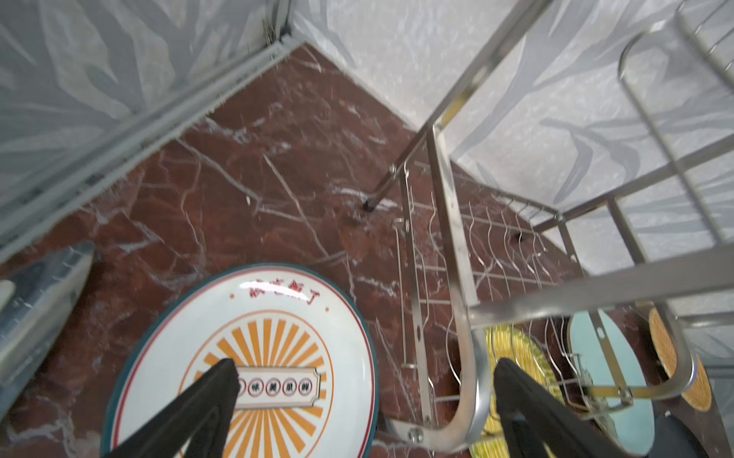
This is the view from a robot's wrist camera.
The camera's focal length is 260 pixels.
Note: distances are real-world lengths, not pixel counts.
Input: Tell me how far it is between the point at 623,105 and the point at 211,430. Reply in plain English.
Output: They're about 56 centimetres apart.
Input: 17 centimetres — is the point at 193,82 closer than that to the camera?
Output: No.
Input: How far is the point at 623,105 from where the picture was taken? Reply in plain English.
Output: Its depth is about 37 centimetres.
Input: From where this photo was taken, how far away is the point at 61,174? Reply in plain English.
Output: Somewhere near 24 centimetres.
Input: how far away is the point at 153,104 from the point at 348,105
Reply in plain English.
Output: The distance is about 26 centimetres.
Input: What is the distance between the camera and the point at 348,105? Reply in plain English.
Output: That's 42 centimetres.
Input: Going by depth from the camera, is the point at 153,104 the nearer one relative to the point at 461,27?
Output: Yes.
